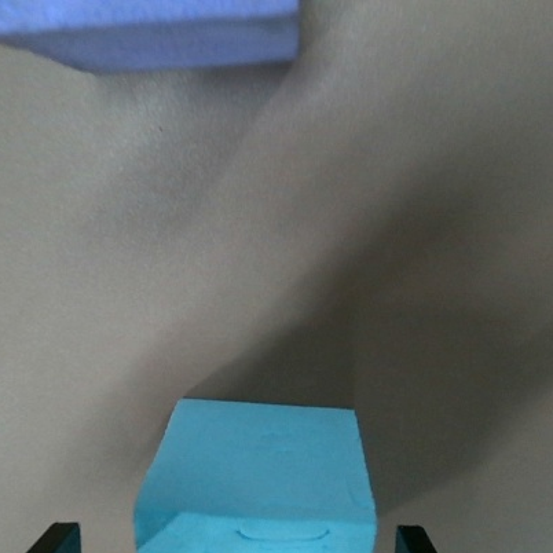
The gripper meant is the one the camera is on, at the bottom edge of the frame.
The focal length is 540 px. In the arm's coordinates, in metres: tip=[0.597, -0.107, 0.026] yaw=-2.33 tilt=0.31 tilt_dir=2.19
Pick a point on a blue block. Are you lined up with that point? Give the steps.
Blue block: pixel (256, 516)
Where the gripper would land: (240, 537)
Gap right in the image ≈ 0.008 m
Gap up in the image ≈ 0.030 m
Image right, in the arm's axes = (cos(yaw), sin(yaw)) = (cos(-2.33), sin(-2.33)) = (-0.688, -0.725)
Image up, in the arm's axes = (-sin(yaw), cos(yaw)) = (0.725, -0.688)
Move = gap right × image right + gap up × image up = 0.008 × (-0.688, -0.725) + 0.030 × (0.725, -0.688) = (0.016, -0.026) m
Goal = tip + move = (0.597, -0.107) + (0.016, -0.026) = (0.613, -0.133) m
Length of the move = √(0.016² + (-0.026)²) = 0.031 m
Lined up (within 0.02 m)? 0.031 ≥ 0.02, so no
